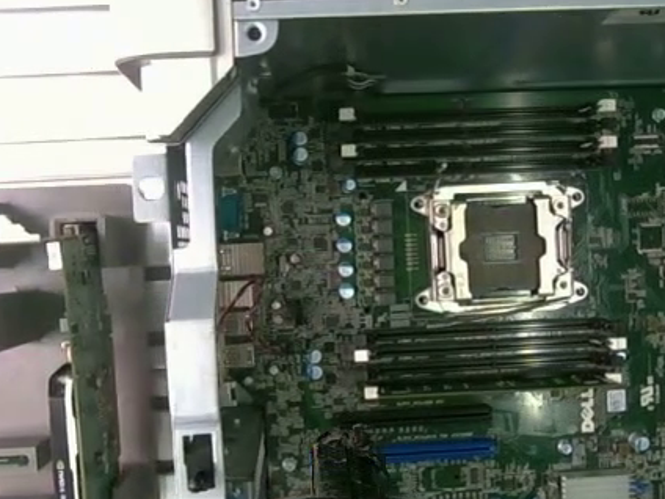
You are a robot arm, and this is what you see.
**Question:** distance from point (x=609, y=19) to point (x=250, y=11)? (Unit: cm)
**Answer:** 14.7

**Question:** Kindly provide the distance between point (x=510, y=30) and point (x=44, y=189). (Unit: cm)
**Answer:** 27.3

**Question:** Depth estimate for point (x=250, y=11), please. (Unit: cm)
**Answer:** 21.1

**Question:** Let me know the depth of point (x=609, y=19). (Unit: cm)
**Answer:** 25.4

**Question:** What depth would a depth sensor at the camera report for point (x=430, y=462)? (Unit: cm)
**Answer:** 36.4

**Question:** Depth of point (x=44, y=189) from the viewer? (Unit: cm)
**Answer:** 36.4

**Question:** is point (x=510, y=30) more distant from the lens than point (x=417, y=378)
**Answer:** No

